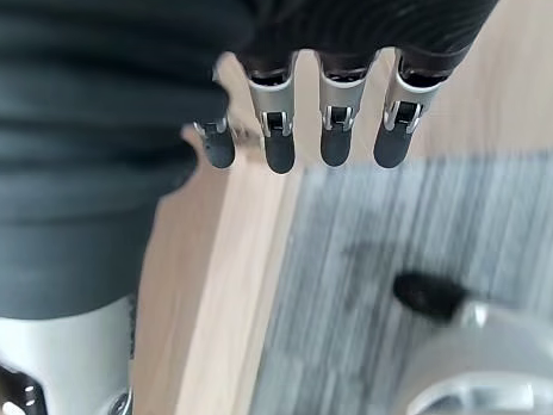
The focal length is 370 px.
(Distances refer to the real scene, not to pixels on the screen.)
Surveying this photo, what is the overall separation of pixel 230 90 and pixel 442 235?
0.380 meters

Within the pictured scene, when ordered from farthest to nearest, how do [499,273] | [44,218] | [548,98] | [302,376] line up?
1. [302,376]
2. [499,273]
3. [548,98]
4. [44,218]

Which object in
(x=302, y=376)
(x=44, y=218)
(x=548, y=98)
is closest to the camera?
(x=44, y=218)

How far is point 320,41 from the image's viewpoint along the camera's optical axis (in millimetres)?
79

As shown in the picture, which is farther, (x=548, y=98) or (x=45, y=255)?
(x=548, y=98)

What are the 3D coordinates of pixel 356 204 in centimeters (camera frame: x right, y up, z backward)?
(13.8, 0.4, -64.9)

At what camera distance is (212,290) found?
25.48 inches

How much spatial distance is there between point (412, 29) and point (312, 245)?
59.8 centimetres

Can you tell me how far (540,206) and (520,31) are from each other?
0.295 meters

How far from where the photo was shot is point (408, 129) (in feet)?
0.516

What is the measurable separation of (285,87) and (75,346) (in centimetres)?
12.0

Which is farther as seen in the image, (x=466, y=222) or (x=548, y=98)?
(x=466, y=222)

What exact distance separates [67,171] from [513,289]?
61.1 centimetres

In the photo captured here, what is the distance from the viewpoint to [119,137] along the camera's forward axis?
0.146 feet

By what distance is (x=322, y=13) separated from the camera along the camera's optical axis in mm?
69

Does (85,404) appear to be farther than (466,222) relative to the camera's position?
No

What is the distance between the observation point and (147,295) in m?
0.695

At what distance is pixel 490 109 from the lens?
46.9cm

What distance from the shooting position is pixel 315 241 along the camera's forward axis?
2.181 ft

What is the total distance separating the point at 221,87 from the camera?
6.1 centimetres

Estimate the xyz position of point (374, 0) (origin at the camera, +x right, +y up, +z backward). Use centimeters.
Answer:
(1.6, 3.4, -6.7)

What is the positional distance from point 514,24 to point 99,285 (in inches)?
15.27

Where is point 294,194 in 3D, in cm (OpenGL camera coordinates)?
(3.4, 2.1, -69.0)
